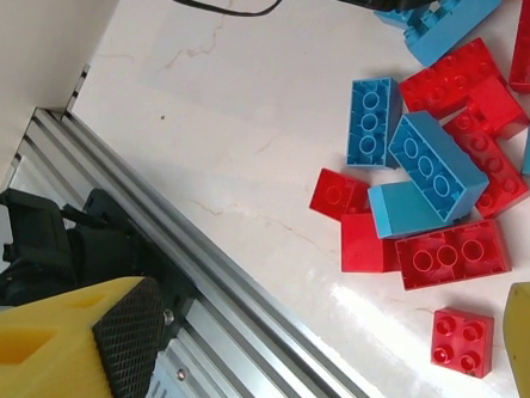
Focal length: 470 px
Q: Say the depth of the lone small red brick at pixel (461, 340). Answer in meters. Round it.
A: That's 0.27 meters.
Q: I'm about to grab the lone small red brick at pixel (461, 340). How wide is it? Answer in meters. Round it.
A: That'd be about 0.04 meters.
